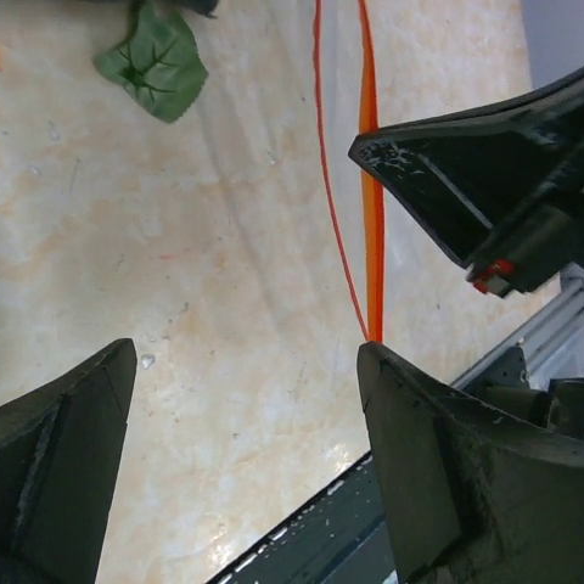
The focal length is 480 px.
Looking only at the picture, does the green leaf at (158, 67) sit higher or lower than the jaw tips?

higher

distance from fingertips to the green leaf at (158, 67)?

22.4 cm

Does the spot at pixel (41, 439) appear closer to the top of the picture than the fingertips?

no

